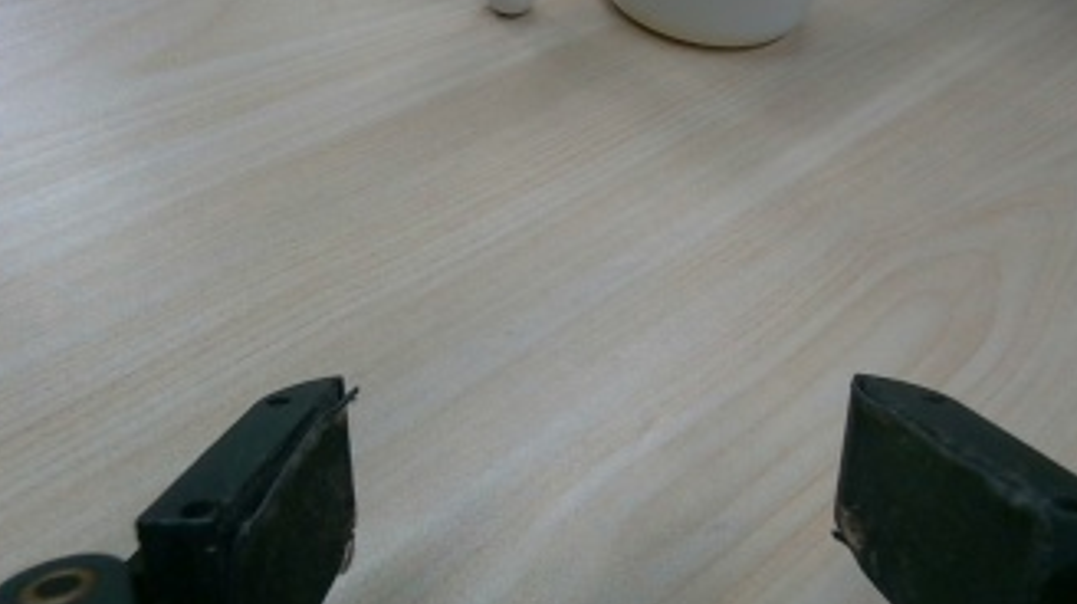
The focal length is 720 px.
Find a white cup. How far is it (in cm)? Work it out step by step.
Pixel: (727, 11)
Opposite edges: (618, 9), (806, 9)
Span in pixels = 806 - 618 = 188 px
True span: about 5.7 cm
Distance from the camera = focal length * true span / span in pixels = 720 * 5.7 / 188 = 21.8 cm
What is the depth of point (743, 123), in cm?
20.0
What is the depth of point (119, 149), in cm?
17.0
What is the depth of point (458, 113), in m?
0.190
